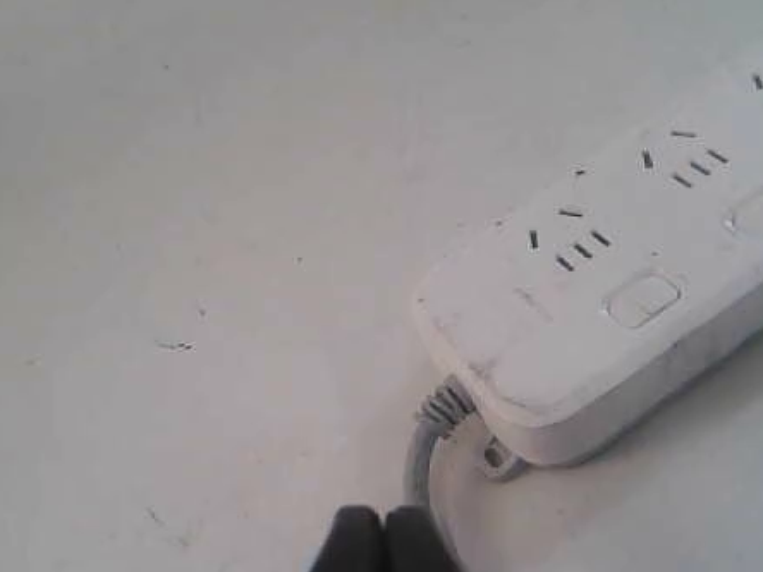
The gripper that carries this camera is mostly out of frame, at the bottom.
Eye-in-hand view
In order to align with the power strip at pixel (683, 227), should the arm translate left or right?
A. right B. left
A. right
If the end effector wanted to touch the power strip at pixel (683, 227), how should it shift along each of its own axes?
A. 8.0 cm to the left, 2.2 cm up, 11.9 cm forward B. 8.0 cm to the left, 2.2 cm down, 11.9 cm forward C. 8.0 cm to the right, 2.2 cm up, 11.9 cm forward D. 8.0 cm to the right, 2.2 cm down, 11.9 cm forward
C. 8.0 cm to the right, 2.2 cm up, 11.9 cm forward
